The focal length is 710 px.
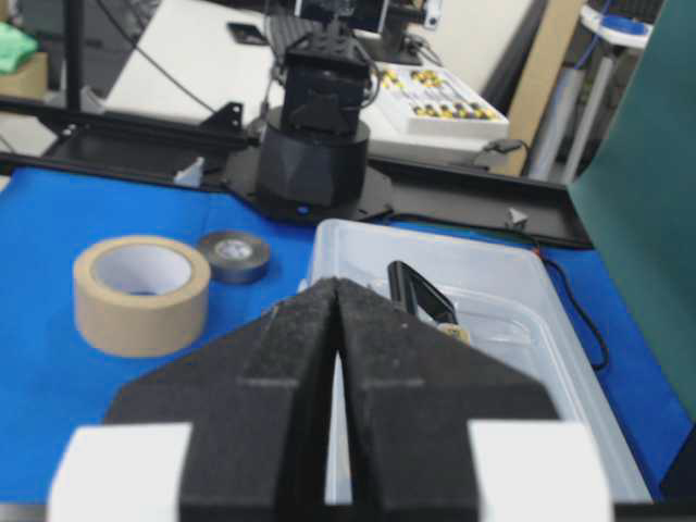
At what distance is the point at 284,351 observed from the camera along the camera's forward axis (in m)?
0.10

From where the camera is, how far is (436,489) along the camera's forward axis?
0.252ft

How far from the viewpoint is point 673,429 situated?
56.1 centimetres

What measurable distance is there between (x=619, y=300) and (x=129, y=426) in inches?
27.85

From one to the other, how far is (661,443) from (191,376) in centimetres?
53.7

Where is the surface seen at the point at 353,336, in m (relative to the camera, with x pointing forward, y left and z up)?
(0.110, -0.002, -0.010)

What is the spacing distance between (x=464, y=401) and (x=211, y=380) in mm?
33

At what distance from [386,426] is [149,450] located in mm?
27

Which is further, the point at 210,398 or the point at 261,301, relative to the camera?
the point at 261,301

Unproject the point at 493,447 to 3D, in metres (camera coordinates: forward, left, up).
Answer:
(0.078, -0.017, -0.020)

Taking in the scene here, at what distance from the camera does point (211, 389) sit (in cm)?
8.9

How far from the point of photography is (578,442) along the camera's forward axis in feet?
0.26

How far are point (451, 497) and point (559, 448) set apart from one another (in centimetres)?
1.3

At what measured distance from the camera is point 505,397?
0.279 feet

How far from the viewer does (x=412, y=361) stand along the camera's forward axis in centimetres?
9.9

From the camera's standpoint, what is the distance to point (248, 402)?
0.278ft

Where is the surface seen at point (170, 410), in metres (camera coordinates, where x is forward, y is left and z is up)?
(0.084, 0.021, -0.017)

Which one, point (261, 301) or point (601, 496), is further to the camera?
point (261, 301)

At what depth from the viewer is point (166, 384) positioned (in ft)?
0.30

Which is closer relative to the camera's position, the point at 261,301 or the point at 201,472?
the point at 201,472
